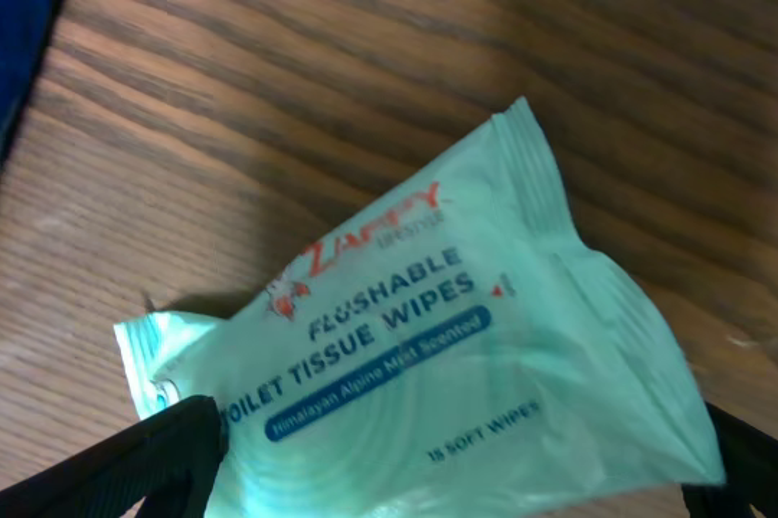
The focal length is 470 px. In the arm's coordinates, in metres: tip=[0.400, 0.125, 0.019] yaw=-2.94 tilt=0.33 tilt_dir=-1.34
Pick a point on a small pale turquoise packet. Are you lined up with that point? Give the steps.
Small pale turquoise packet: pixel (445, 376)
Going straight down, the gripper lands at: (442, 425)
Error right in the picture ≈ 0.001 m
Error up in the picture ≈ 0.013 m
Picture right, in the arm's axes = (cos(yaw), sin(yaw)) = (cos(-2.94), sin(-2.94)) = (-0.980, -0.200)
Picture up, in the arm's axes = (-sin(yaw), cos(yaw)) = (0.200, -0.980)
Move = error right * picture right + error up * picture up = 0.001 * (-0.980, -0.200) + 0.013 * (0.200, -0.980) = (0.002, -0.013) m
New position = tip + move = (0.400, 0.125) + (0.002, -0.013) = (0.402, 0.112) m
Length of the move = sqrt(0.002^2 + (-0.013)^2) = 0.013 m
Lined up (within 0.02 m)? 0.013 < 0.02, so yes
